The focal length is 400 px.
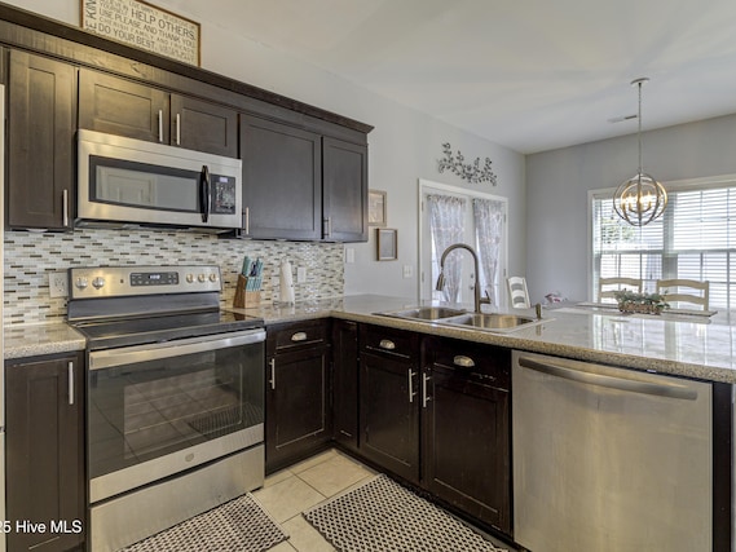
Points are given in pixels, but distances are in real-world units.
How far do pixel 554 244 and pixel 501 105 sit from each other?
2350 millimetres

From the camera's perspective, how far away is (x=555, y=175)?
5420 millimetres

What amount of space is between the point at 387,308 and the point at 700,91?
11.8ft

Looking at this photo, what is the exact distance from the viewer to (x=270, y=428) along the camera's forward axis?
2.21 meters

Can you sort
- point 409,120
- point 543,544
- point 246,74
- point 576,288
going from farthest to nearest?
point 576,288 → point 409,120 → point 246,74 → point 543,544

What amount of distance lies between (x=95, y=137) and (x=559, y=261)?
17.3ft

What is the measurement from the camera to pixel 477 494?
5.76 ft

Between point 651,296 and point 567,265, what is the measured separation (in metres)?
2.33

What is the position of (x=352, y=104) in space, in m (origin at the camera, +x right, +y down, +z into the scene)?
(-0.13, -1.49, 3.45)

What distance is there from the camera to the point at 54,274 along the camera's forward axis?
6.55 ft

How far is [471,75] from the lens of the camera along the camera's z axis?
326 centimetres

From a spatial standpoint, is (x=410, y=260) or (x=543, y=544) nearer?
(x=543, y=544)

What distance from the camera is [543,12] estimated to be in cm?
240

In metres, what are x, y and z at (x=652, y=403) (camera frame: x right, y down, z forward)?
(0.93, 0.42, 1.27)

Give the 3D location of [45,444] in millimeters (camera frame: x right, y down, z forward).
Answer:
(-1210, 633, 1522)

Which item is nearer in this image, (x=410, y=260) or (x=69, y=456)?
(x=69, y=456)

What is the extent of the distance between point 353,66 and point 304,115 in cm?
84

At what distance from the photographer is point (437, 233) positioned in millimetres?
4314

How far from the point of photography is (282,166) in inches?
100

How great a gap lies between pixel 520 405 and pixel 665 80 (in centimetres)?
338

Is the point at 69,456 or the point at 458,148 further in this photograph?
the point at 458,148

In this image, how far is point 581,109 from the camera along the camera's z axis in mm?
3997

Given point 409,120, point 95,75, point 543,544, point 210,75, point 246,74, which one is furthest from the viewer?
point 409,120
